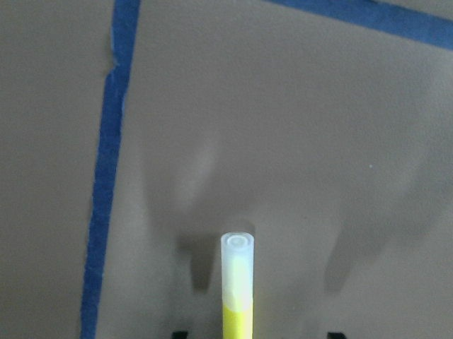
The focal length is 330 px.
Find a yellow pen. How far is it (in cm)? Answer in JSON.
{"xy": [236, 243], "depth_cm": 15.6}
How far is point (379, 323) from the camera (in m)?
0.177
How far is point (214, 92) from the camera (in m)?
0.139
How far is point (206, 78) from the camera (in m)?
0.138
